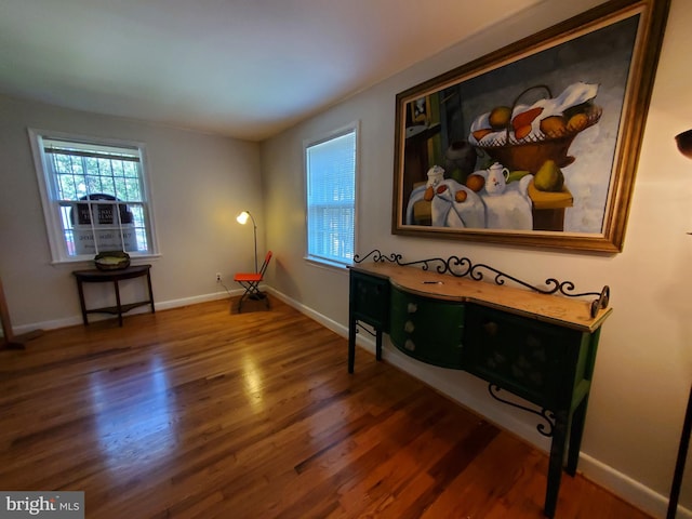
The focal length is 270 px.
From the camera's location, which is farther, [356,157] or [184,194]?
[184,194]

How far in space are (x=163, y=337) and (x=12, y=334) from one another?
141cm

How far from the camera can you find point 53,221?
2996mm

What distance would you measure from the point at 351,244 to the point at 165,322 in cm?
250

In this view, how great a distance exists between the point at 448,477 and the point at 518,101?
6.75 ft

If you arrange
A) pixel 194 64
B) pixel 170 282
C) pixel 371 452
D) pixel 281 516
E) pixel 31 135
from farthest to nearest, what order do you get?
pixel 170 282, pixel 31 135, pixel 194 64, pixel 371 452, pixel 281 516

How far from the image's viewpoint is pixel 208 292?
13.4 feet

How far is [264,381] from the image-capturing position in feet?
7.14

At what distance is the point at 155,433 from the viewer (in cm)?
165

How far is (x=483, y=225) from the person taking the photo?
1.70 metres

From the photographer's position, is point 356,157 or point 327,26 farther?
point 356,157

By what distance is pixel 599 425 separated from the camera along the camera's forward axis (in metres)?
1.37

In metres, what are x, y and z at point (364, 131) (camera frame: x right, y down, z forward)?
(0.17, -1.16, 2.44)

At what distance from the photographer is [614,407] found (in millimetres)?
1324

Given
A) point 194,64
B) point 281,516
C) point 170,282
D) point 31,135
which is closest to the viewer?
point 281,516

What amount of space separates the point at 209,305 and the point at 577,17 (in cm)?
446

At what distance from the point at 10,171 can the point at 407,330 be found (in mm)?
4153

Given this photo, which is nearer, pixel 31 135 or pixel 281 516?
pixel 281 516

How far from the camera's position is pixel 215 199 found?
394 centimetres

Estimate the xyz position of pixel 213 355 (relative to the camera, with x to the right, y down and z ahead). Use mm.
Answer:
(-1261, 911, 2561)

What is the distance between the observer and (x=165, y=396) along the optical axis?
1982 mm

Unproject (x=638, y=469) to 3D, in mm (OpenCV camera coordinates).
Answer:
(1388, 998, 1276)

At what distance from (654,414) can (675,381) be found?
0.62ft
